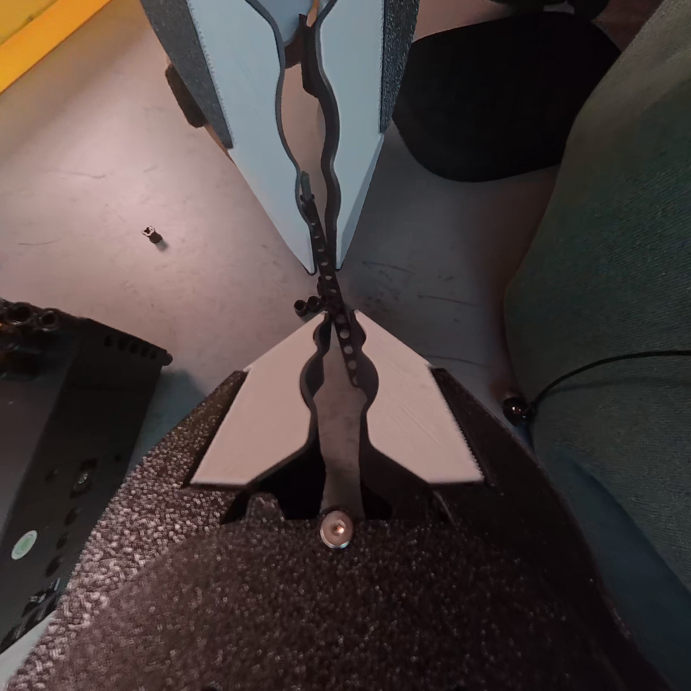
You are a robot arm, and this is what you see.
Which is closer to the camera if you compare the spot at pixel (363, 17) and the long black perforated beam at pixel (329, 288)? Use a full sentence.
For the spot at pixel (363, 17) versus the long black perforated beam at pixel (329, 288), closer to the camera is the spot at pixel (363, 17).
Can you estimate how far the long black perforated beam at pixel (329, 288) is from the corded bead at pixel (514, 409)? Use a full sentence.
The Euclidean distance from the corded bead at pixel (514, 409) to the long black perforated beam at pixel (329, 288) measures 11.7 cm.
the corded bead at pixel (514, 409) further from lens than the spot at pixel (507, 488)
Yes.
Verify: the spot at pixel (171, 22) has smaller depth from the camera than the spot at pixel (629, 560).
Yes.
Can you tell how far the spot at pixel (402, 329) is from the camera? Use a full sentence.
The picture puts the spot at pixel (402, 329) at a depth of 17.3 cm.
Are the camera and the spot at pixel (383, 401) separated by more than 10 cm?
No.
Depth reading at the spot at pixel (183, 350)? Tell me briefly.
The depth of the spot at pixel (183, 350) is 16.6 cm.
